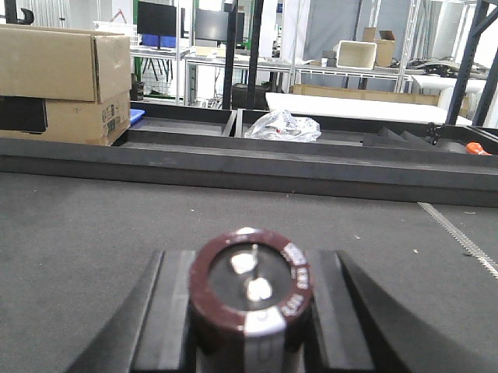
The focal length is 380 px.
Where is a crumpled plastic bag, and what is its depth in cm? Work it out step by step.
Location: (282, 127)
Edge pixels: (254, 123), (319, 127)
Size in pixels = √((319 - 254)² + (127 - 123)²) = 65 px
Physical size ≈ 26.1 cm
Distance from the camera = focal length · physical size / size in pixels = 380 · 26.1 / 65 = 152.6 cm
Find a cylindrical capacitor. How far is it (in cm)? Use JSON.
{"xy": [250, 290], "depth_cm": 8.8}
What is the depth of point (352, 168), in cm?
81.0
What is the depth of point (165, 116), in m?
1.772
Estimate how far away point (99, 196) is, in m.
0.748
